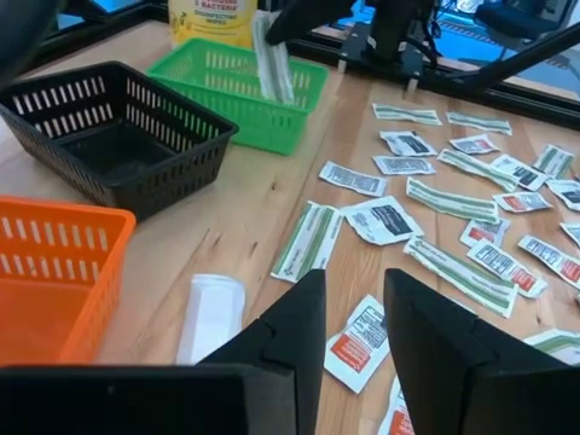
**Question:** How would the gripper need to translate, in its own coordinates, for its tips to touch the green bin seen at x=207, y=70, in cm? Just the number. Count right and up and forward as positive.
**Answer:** -14.2, 6.5, 38.0

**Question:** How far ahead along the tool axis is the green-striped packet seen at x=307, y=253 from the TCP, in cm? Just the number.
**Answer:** 17.3

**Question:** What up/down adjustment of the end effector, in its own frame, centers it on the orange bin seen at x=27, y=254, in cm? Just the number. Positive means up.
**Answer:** -3.9

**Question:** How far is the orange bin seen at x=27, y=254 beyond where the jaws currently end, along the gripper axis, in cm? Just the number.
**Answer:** 10.7

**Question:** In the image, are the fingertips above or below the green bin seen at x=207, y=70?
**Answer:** below

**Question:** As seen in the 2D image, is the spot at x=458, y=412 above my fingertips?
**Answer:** no

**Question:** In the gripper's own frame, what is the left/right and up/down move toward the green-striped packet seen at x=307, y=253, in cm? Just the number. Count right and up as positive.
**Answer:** -2.1, -6.8

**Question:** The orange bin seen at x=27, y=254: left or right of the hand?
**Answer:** left

